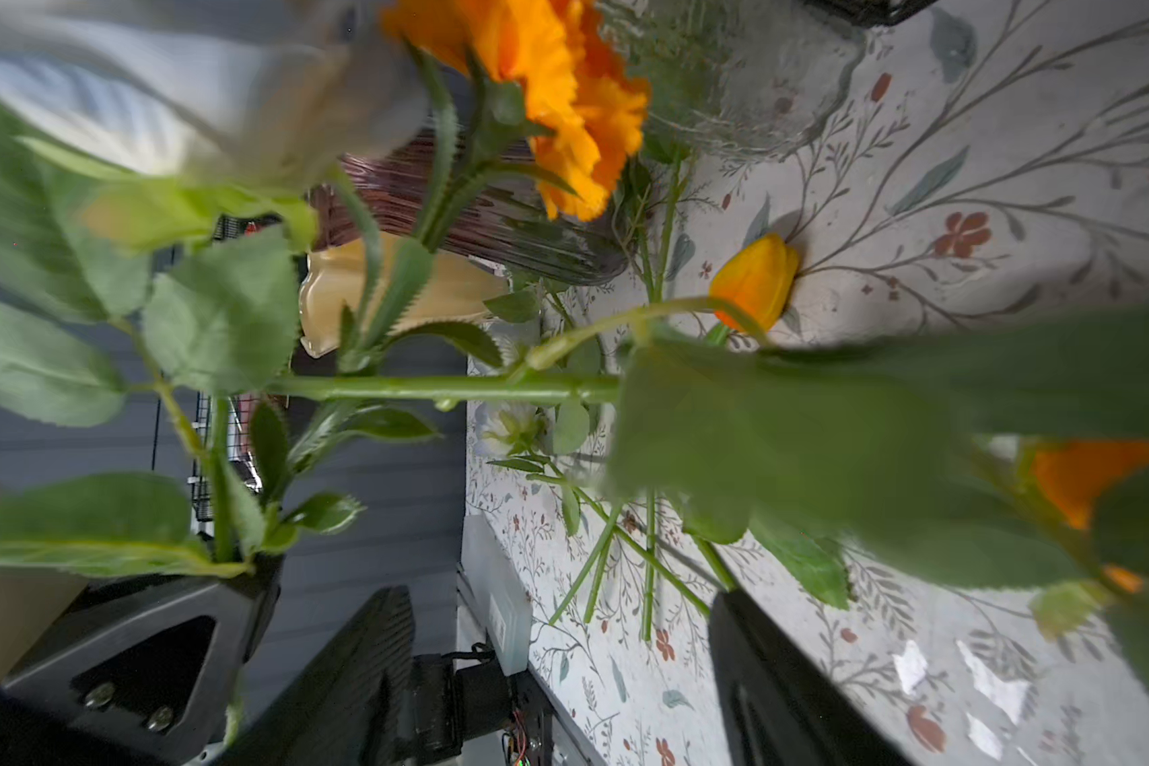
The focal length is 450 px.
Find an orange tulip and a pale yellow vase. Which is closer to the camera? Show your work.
Orange tulip: pixel (752, 282), depth ≈ 21.6 cm
Pale yellow vase: pixel (460, 287), depth ≈ 46.7 cm
Depths: 21.6 < 46.7
Answer: orange tulip
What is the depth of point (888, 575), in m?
0.178
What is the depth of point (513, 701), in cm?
50.0
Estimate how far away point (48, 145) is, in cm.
7.7
